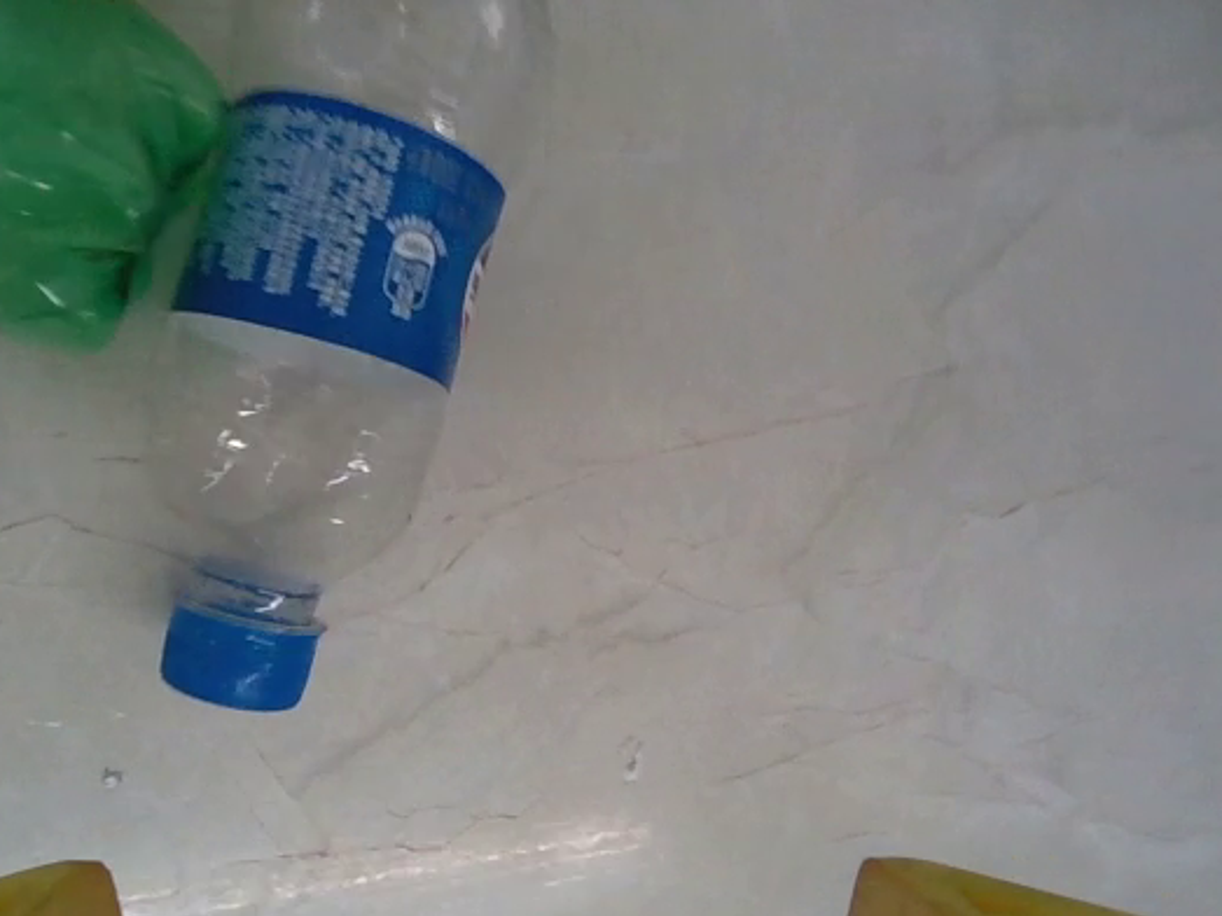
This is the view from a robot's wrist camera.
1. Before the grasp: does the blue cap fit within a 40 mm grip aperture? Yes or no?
yes
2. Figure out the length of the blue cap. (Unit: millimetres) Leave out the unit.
28
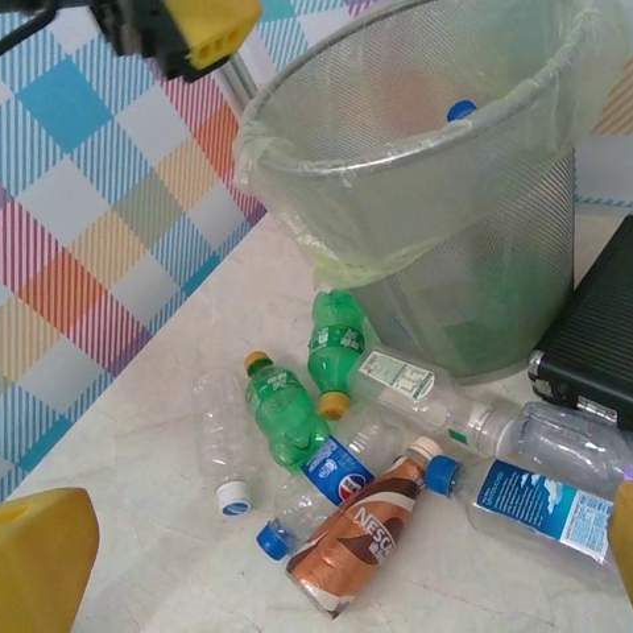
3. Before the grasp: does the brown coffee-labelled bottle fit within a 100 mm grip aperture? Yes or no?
yes
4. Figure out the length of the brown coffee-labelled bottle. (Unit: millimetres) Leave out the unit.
160
